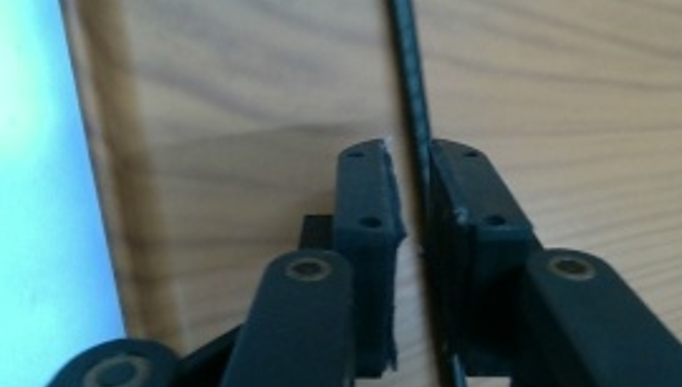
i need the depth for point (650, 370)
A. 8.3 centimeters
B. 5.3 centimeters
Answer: B. 5.3 centimeters
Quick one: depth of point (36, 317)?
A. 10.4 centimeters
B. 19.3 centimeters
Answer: A. 10.4 centimeters
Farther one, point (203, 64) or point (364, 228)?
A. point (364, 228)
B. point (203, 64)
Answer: B. point (203, 64)
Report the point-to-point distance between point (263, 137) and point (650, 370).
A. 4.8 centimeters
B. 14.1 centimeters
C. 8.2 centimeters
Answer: C. 8.2 centimeters
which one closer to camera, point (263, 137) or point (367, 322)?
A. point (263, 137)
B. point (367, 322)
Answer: B. point (367, 322)
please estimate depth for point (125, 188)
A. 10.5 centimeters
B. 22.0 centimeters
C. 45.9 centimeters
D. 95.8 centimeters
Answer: A. 10.5 centimeters
